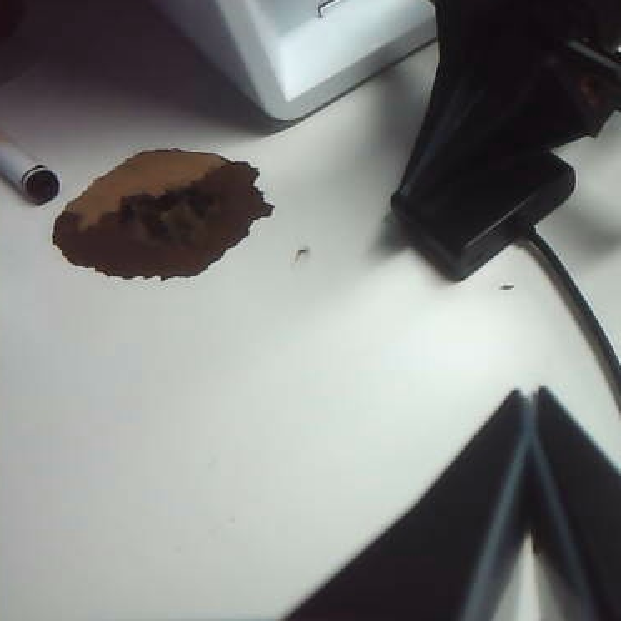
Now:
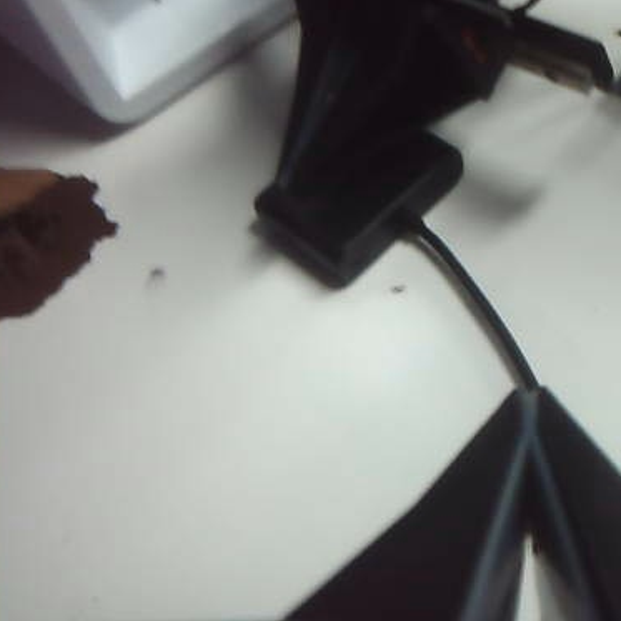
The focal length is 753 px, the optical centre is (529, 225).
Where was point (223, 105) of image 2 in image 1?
[370, 112]
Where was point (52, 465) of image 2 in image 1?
[204, 404]
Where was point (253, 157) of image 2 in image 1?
[390, 161]
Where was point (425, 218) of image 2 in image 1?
[537, 228]
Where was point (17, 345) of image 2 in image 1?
[183, 300]
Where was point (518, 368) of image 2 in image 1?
[612, 368]
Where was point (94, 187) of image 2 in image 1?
[255, 173]
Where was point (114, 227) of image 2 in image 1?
[270, 208]
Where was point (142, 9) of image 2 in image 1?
[309, 23]
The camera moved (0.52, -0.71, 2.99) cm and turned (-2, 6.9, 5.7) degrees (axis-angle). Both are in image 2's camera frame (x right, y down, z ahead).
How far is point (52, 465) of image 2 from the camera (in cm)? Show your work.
Same point in image 1: (204, 404)
Lens distortion: small
Corrected for the turn = (204, 404) rotated by (2, -6.9, -5.7) degrees = (113, 424)
Disparity in x = 113 - 52 = 61 px
Pixels from centre = 113 - 529 = -416 px
Depth = (focal length · move right - pixels from centre · move ahead) / disparity = (753 · 0.52 - (-416) · 2.99) / 61 = (391.56 - (-1243.84)) / 61 = 1635.4 / 61 = 26.8 cm
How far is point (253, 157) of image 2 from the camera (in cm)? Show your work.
Same point in image 1: (390, 161)
Lens distortion: small
Corrected for the turn = (390, 161) rotated by (2, -6.9, -5.7) degrees = (286, 151)
Disparity in x = 286 - 253 = 33 px
Pixels from centre = 286 - 529 = -243 px
Depth = (focal length · move right - pixels from centre · move ahead) / disparity = (753 · 0.52 - (-243) · 2.99) / 33 = (391.56 - (-726.57)) / 33 = 1118.13 / 33 = 33.9 cm
